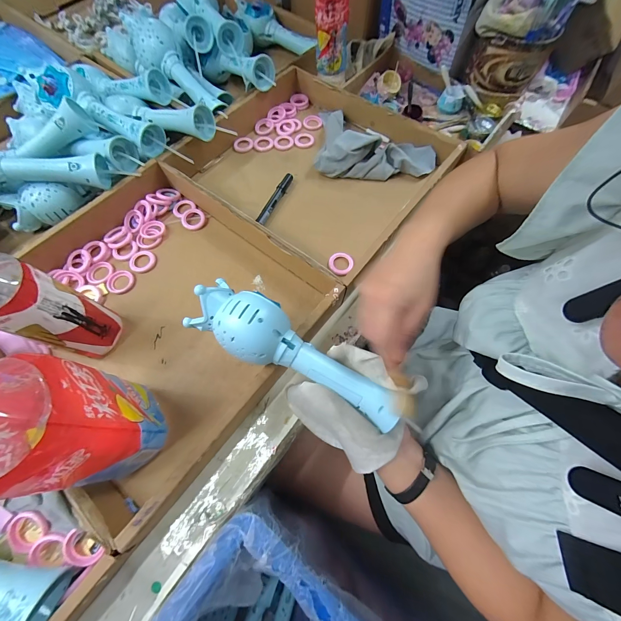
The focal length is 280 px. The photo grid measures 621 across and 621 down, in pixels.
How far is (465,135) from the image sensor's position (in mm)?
530

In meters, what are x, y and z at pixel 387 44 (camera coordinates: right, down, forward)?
(0.159, -0.549, 0.579)

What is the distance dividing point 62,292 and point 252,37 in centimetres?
68.4

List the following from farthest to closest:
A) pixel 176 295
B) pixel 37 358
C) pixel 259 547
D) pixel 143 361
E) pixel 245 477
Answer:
pixel 176 295 > pixel 143 361 > pixel 245 477 > pixel 259 547 > pixel 37 358

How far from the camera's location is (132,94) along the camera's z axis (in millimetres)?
483

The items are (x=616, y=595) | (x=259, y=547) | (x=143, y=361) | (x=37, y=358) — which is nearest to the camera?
(x=616, y=595)

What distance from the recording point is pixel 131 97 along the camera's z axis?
48.2cm

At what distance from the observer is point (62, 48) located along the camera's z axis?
23.20 inches

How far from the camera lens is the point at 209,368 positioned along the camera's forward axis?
35.6cm

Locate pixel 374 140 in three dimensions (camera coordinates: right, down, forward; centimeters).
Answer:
(10.4, -27.5, 45.3)

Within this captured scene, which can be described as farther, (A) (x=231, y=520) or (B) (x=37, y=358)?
(A) (x=231, y=520)

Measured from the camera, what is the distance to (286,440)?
335 mm

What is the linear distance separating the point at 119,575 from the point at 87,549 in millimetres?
44

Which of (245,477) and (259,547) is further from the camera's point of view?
(245,477)

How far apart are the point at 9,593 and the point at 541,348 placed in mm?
478

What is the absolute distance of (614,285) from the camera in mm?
179

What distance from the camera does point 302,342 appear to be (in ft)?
0.957

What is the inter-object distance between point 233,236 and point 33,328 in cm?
26.4

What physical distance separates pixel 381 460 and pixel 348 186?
42.3 centimetres

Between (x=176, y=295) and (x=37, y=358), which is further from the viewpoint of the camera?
(x=176, y=295)

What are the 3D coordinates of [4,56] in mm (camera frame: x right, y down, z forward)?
(-624, -518, 572)

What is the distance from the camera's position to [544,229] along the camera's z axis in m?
0.195

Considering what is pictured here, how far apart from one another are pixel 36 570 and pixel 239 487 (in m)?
0.178
